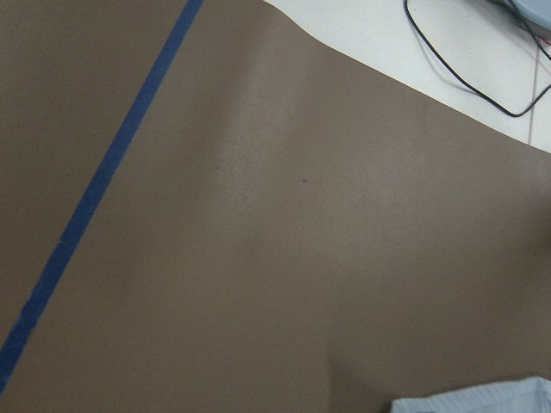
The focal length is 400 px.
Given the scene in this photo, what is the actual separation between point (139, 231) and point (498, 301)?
26.0 cm

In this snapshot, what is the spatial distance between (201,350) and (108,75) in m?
0.184

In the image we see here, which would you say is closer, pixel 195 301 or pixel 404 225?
pixel 195 301

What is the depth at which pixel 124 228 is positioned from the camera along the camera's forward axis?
0.237 m

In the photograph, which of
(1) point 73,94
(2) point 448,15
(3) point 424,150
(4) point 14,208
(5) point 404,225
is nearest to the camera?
(4) point 14,208

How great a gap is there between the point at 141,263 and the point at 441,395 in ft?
0.694

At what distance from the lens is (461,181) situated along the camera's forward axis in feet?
1.050

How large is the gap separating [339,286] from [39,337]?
177mm

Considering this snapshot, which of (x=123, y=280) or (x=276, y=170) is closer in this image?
(x=123, y=280)

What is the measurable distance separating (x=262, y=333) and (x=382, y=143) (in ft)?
0.553

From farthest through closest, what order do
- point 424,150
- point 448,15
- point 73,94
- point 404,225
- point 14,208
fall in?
point 448,15, point 424,150, point 404,225, point 73,94, point 14,208

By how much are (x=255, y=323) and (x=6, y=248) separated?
0.144 m

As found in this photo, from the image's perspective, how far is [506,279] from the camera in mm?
306

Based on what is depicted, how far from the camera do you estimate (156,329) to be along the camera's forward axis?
0.227m

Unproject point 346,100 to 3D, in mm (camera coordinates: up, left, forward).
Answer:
(84, -55, 310)

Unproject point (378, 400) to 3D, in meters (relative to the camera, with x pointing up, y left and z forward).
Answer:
(-0.121, -0.065, 0.252)

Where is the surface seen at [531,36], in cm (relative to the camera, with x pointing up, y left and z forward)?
(24.3, -36.0, 56.1)

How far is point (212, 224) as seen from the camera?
253 mm

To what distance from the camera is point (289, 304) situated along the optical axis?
0.831ft

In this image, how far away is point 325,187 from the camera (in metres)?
0.284

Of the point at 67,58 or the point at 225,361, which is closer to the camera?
the point at 225,361

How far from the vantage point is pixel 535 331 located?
30.0cm

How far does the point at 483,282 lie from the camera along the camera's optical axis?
299mm
